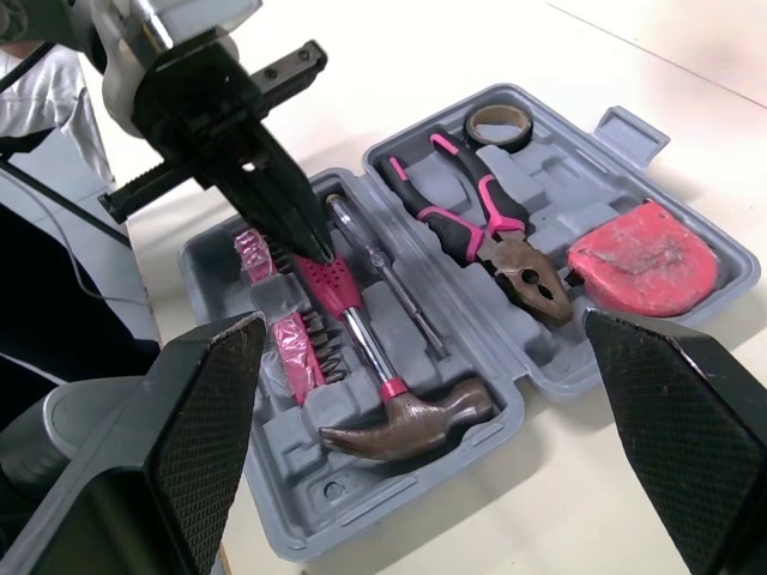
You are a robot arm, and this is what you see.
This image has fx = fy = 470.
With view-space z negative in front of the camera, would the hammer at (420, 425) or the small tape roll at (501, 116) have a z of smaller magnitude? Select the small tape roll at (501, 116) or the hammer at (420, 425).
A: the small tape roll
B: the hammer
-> B
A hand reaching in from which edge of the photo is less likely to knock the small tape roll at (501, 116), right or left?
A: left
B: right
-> A
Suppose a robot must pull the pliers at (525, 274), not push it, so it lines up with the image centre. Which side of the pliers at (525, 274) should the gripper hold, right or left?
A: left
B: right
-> A
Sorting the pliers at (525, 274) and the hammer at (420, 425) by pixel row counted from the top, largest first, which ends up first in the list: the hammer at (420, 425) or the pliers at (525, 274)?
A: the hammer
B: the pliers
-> A
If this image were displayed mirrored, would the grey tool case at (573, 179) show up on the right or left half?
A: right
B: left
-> B
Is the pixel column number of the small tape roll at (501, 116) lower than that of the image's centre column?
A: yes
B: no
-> B
